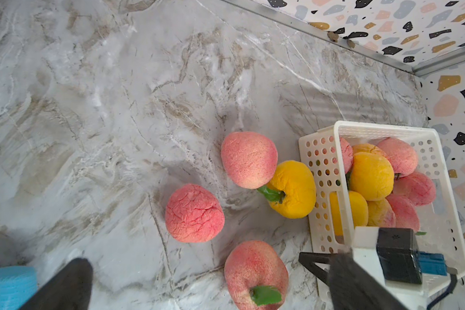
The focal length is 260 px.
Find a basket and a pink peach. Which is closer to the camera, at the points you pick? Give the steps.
Basket: at (441, 240), depth ~ 52.1 cm
Pink peach: at (195, 220), depth ~ 27.4 cm
Comparison: 27.4 < 52.1
Closer: pink peach
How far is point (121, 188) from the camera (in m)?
0.295
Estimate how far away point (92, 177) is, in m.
0.284
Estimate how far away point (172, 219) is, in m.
0.281
